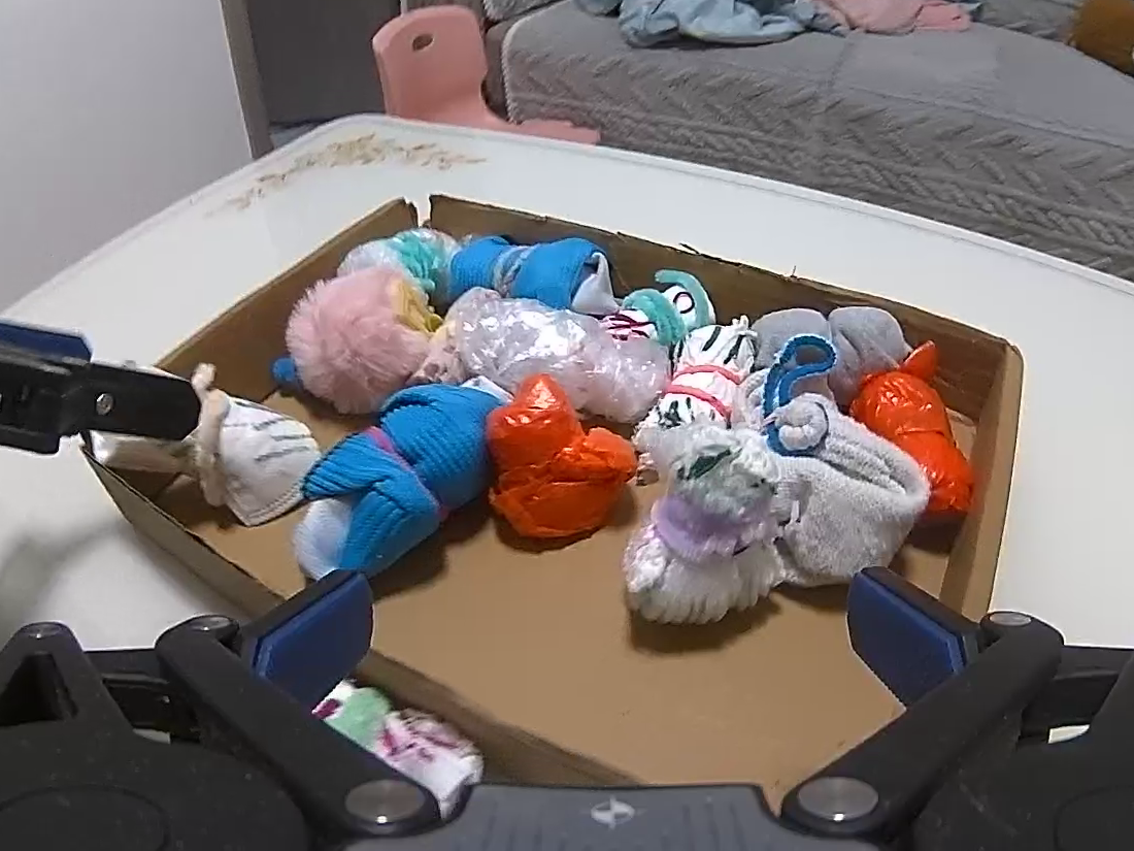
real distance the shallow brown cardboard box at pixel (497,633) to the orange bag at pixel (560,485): 5.4 centimetres
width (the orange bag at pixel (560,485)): 5.5 centimetres
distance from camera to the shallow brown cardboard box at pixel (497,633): 24.4 centimetres
